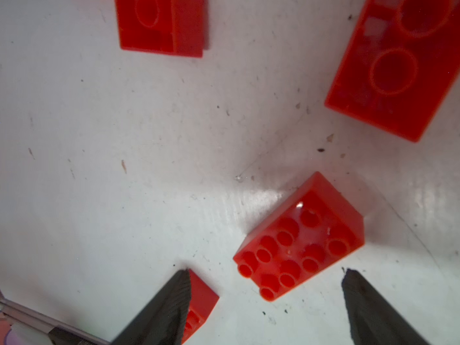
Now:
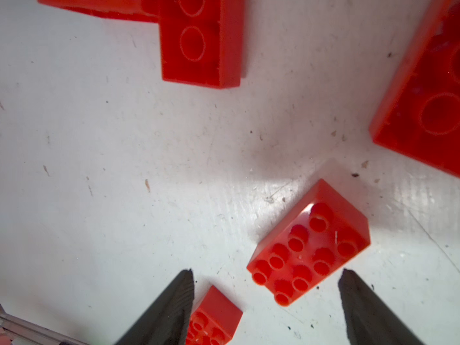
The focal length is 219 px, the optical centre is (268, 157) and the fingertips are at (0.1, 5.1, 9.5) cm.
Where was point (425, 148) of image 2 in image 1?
[380, 112]
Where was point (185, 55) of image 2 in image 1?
[140, 21]
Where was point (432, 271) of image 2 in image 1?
[401, 252]
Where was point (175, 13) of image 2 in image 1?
out of view
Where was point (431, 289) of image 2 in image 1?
[401, 272]
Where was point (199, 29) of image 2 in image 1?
out of view
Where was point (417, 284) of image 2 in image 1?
[387, 266]
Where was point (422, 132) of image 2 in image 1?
[375, 93]
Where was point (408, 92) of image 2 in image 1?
[357, 48]
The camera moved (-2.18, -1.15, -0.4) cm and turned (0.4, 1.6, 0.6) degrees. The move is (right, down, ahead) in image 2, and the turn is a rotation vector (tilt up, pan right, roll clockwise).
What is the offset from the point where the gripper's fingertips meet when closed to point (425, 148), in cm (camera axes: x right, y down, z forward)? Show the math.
Same point in image 1: (380, 112)
Lens distortion: small
Corrected for the turn = (380, 112) rotated by (-0.4, -1.6, -0.6) degrees = (372, 113)
Parallax in x = 372 - 425 = -53 px
Pixels from centre = 372 - 268 = 104 px
Depth = (focal length * move right - pixels from centre * move ahead) / parallax = (219 * (-2.18) - 104 * (-0.4)) / (-53) = (-477.42 - (-41.6)) / (-53) = -435.82 / (-53) = 8.2 cm
Right of the camera = (x - centre x) * depth / focal length = (425 - 268) * 8.2 / 219 = 5.9 cm
Down from the camera = (y - centre y) * depth / focal length = (148 - 157) * 8.2 / 219 = -0.3 cm
From the fingertips = (right, down, depth) - fingertips = (5.9, -0.3, 8.2) - (0.1, 5.1, 9.5) = (5.8, -5.4, -1.3) cm
Between the fingers? no
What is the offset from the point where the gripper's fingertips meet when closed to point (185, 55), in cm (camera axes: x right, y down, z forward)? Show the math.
Same point in image 1: (140, 21)
Lens distortion: small
Corrected for the turn = (140, 21) rotated by (-0.4, -1.6, -0.6) degrees = (131, 22)
Parallax in x = 131 - 185 = -54 px
Pixels from centre = 131 - 268 = -137 px
Depth = (focal length * move right - pixels from centre * move ahead) / parallax = (219 * (-2.18) - (-137) * (-0.4)) / (-54) = (-477.42 - 54.8) / (-54) = -532.22 / (-54) = 9.9 cm
Right of the camera ≈ -3.7 cm
Down from the camera ≈ -4.3 cm
From the fingertips = (right, down, depth) - fingertips = (-3.7, -4.3, 9.9) - (0.1, 5.1, 9.5) = (-3.8, -9.4, 0.4) cm
Between the fingers? no
